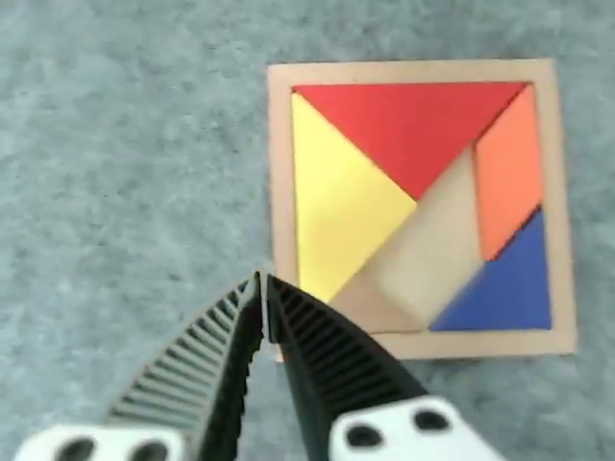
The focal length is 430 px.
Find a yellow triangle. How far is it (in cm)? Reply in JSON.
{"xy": [351, 206], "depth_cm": 17.5}
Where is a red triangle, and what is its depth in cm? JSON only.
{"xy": [410, 127], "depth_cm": 17.7}
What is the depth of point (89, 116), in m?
0.186
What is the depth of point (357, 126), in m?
0.177
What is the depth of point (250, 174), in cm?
18.6
